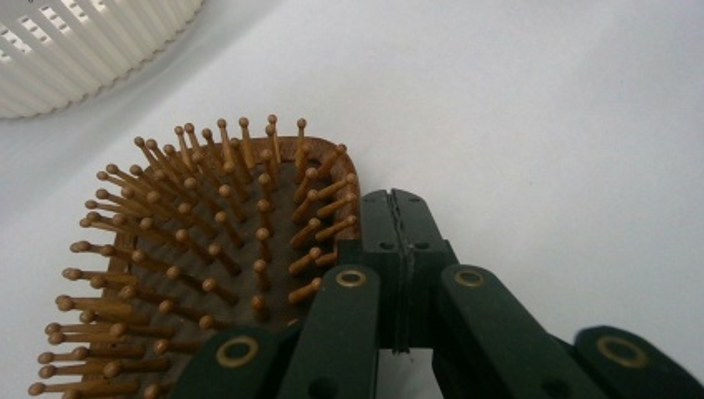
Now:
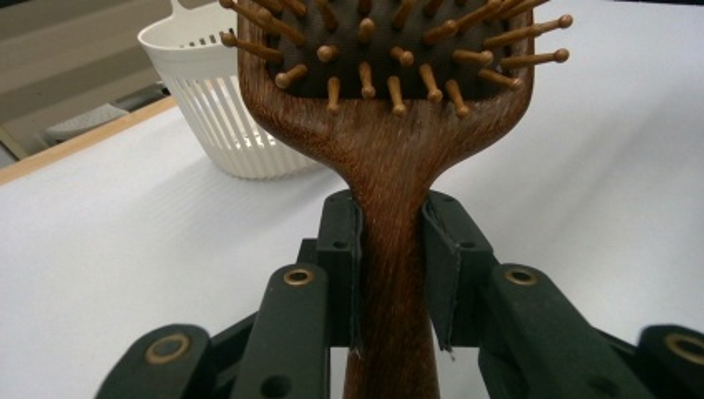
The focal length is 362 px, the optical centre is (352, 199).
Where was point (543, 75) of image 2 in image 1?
out of view
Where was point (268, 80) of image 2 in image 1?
moved
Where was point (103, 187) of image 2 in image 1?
out of view
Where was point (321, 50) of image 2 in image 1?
moved
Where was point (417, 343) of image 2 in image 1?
on the gripper
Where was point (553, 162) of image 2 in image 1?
[460, 75]
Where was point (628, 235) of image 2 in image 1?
[540, 210]
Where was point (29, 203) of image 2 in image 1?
out of view
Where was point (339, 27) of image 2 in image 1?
moved
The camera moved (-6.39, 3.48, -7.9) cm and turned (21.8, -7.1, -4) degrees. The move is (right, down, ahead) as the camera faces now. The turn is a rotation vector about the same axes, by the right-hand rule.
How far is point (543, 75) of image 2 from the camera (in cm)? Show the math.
Match in image 1: out of view, so can't triangulate
Depth by eye ≈ 31.6 cm
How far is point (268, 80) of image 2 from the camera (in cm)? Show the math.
Match in image 1: it moved, so can't triangulate
Depth by eye ≈ 7.9 cm
